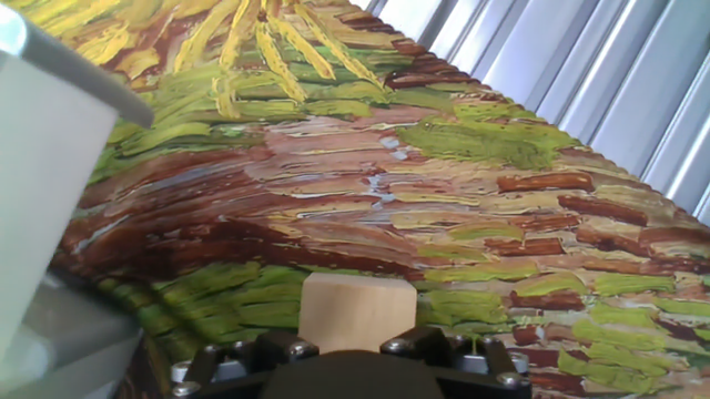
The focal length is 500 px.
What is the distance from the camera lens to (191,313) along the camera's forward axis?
0.31 m

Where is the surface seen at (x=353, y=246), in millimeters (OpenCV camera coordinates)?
(-3, 32, 315)

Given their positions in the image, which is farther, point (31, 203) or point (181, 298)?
point (181, 298)

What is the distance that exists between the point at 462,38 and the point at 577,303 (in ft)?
0.60

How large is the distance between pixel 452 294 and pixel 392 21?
17.9cm

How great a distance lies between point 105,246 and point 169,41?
137mm

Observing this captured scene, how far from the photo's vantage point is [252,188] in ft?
1.05

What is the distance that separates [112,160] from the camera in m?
0.33

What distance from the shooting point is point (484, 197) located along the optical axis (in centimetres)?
31.6

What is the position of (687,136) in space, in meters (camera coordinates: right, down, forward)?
(0.208, -0.037, 0.318)

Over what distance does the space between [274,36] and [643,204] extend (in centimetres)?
25.6

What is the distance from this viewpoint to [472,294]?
312 mm

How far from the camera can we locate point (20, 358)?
0.21 metres

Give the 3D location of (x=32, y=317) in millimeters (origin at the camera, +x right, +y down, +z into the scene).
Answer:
(-148, 56, 229)

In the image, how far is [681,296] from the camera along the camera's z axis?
12.03 inches

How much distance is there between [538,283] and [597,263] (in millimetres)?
38

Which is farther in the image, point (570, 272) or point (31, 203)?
point (570, 272)

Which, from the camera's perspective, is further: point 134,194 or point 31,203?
point 134,194

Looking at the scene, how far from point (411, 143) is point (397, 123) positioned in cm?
1.5

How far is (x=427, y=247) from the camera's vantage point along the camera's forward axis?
0.31 meters

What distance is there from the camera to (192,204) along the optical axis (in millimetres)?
318
